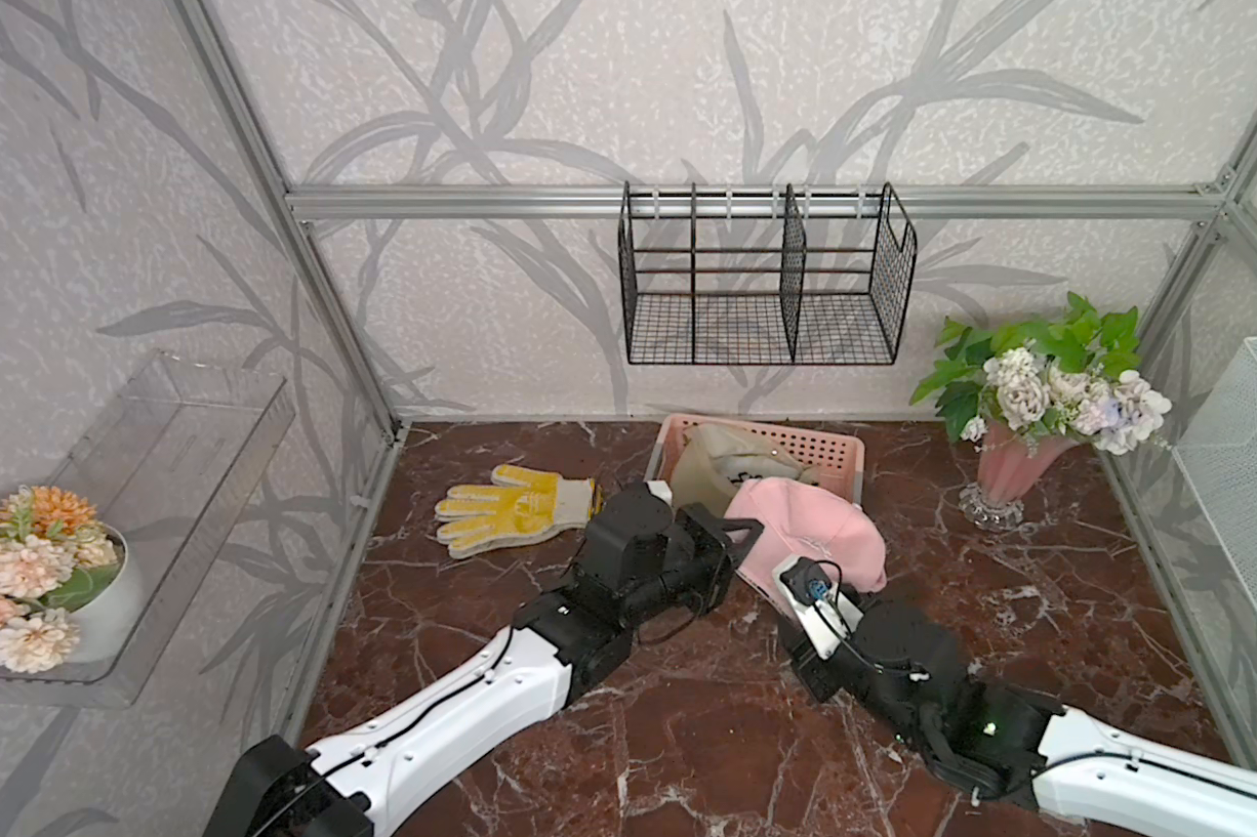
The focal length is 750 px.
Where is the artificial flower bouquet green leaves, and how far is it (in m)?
(1024, 380), 0.855 m
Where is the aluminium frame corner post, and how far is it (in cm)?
(1177, 293), 105.7 cm
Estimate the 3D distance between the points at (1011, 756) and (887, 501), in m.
0.610
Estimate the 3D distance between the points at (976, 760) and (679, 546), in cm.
30.4
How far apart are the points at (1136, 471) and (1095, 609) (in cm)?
31.3
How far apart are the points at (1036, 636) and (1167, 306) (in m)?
0.512
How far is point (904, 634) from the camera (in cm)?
56.6
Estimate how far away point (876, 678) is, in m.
0.579
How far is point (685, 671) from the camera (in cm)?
95.6
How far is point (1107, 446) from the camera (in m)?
0.866
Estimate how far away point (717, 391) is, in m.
1.231
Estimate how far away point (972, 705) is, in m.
0.613
